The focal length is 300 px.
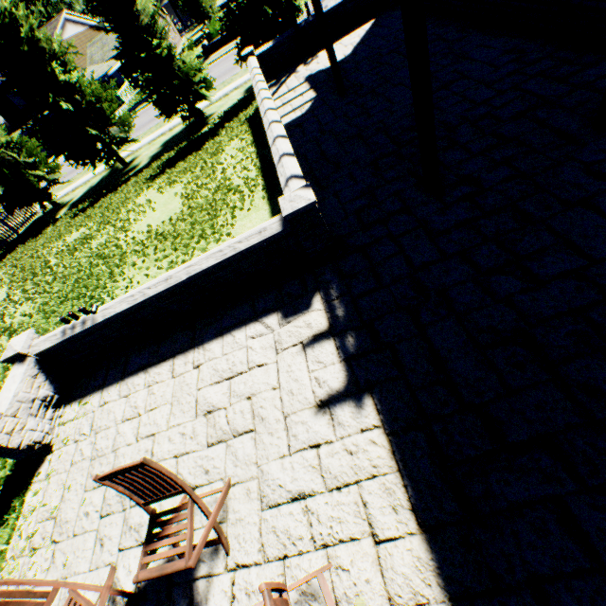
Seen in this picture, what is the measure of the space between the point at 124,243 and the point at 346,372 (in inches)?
300

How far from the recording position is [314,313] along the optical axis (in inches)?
155

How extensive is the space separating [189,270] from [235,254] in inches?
28.2

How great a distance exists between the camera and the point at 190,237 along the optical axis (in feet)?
21.5

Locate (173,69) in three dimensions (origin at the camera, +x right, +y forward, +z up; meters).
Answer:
(-6.54, 15.33, 11.81)

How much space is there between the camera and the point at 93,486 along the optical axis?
3.84 m

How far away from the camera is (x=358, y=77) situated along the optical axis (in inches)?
304

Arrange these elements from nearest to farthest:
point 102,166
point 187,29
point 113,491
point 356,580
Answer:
point 356,580, point 113,491, point 102,166, point 187,29

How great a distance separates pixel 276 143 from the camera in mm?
5379

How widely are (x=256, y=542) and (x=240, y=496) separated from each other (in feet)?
1.35

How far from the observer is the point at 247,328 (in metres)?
4.30

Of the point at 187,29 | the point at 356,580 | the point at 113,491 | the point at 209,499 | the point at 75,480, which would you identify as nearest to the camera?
the point at 356,580

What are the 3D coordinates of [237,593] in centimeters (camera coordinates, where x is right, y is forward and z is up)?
(-56, 257, -247)

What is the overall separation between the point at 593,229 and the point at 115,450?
6152 millimetres

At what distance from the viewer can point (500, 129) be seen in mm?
4469

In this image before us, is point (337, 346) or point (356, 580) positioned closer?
point (356, 580)

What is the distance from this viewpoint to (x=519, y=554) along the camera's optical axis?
2045 mm

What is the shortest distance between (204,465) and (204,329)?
195 centimetres

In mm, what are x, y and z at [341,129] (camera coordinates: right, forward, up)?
(823, 6504, 3730)

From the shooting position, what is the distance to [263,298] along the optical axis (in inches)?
177

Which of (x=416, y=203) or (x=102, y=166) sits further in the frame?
(x=102, y=166)

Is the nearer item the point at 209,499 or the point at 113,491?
the point at 209,499

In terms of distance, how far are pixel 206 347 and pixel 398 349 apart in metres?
2.70
